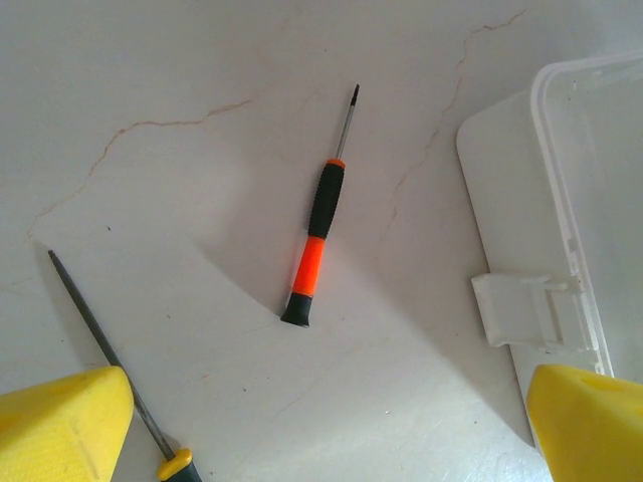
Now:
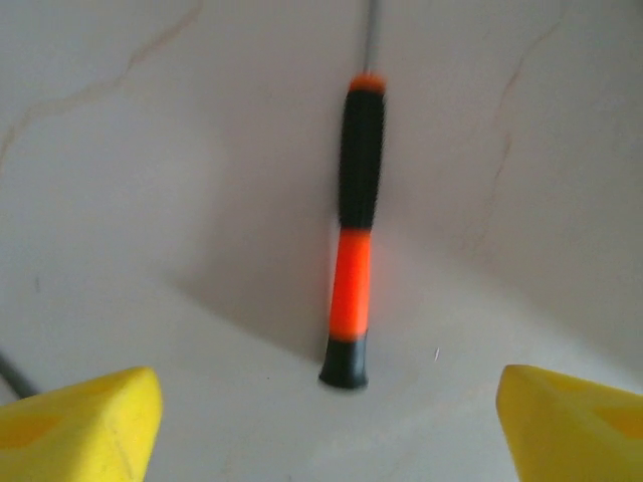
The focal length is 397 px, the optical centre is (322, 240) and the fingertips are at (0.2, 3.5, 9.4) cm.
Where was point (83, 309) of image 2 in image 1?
[138, 251]
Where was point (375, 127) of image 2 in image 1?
[337, 186]
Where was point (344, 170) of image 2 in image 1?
[315, 205]
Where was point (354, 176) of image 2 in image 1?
[322, 209]
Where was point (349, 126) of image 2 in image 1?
[324, 182]
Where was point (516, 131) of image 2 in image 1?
[399, 207]
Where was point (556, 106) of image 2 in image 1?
[418, 201]
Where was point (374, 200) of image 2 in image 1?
[330, 224]
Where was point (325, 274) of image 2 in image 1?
[292, 261]
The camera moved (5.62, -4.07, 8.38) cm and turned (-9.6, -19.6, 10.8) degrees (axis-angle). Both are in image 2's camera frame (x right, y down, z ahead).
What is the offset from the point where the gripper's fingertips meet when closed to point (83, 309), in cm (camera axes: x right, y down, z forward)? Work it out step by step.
Same point in image 1: (138, 251)
Lens distortion: small
Corrected for the turn = (138, 251) rotated by (9.6, 19.6, -10.8) degrees = (283, 205)
Parallax in x = 283 - 83 = 200 px
Pixels from centre = 283 - 322 = -39 px
Depth = (focal length · move right - pixels from centre · move ahead) / parallax = (397 · 5.62 - (-39) · 8.38) / 200 = (2231.14 - (-326.82)) / 200 = 2557.96 / 200 = 12.8 cm
Right of the camera = (x - centre x) · depth / focal length = (83 - 322) · 12.8 / 397 = -7.7 cm
Down from the camera = (y - centre y) · depth / focal length = (309 - 240) · 12.8 / 397 = 2.2 cm
From the fingertips = (right, down, depth) - fingertips = (-7.7, 2.2, 12.8) - (0.2, 3.5, 9.4) = (-7.9, -1.3, 3.4) cm
Would the fingertips close on that exact spot? no
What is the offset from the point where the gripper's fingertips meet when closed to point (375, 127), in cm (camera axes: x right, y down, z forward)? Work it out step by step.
Same point in image 1: (337, 186)
Lens distortion: small
Corrected for the turn = (337, 186) rotated by (9.6, 19.6, -10.8) degrees = (465, 93)
Parallax in x = 465 - 375 = 90 px
Pixels from centre = 465 - 322 = 143 px
Depth = (focal length · move right - pixels from centre · move ahead) / parallax = (397 · 5.62 - 143 · 8.38) / 90 = (2231.14 - 1198.34) / 90 = 1032.8 / 90 = 11.5 cm
Right of the camera = (x - centre x) · depth / focal length = (375 - 322) · 11.5 / 397 = 1.5 cm
Down from the camera = (y - centre y) · depth / focal length = (127 - 240) · 11.5 / 397 = -3.3 cm
From the fingertips = (right, down, depth) - fingertips = (1.5, -3.3, 11.5) - (0.2, 3.5, 9.4) = (1.3, -6.8, 2.1) cm
Would the fingertips close on that exact spot? no
